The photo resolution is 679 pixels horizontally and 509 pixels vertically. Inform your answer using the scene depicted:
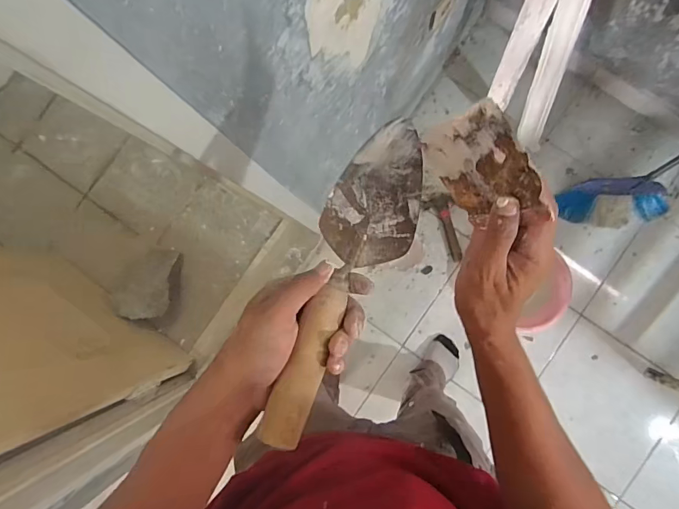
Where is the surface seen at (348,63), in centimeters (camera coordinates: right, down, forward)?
(1.6, -29.5, 67.4)

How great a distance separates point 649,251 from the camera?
4.373ft

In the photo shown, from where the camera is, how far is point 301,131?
2.261 ft

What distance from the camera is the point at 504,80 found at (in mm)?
1205

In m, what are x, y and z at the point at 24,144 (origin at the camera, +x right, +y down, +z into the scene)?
(-1.074, -0.378, 1.567)

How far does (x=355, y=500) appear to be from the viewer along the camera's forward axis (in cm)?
37.0

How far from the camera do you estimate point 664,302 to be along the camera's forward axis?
4.298ft

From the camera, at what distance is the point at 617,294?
1.350m

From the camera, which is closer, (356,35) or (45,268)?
(356,35)

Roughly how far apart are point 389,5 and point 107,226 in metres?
1.231

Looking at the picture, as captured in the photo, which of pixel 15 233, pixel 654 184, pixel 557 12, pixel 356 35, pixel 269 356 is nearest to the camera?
pixel 269 356

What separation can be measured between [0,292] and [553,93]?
1498mm

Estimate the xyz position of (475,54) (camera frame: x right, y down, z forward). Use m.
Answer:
(0.455, -0.666, 1.420)

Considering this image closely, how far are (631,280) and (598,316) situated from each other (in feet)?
0.540

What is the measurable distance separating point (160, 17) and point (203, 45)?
5.9 centimetres

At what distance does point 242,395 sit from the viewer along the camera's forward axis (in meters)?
0.331

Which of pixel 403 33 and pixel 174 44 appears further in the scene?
pixel 403 33

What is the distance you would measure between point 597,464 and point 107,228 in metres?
1.768

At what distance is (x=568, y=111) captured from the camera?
1.379 m

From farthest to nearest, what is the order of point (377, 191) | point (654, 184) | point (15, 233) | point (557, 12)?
point (15, 233) > point (654, 184) > point (557, 12) > point (377, 191)

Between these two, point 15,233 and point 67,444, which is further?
point 15,233

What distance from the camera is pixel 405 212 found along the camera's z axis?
0.379 meters

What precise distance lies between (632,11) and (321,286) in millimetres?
1177
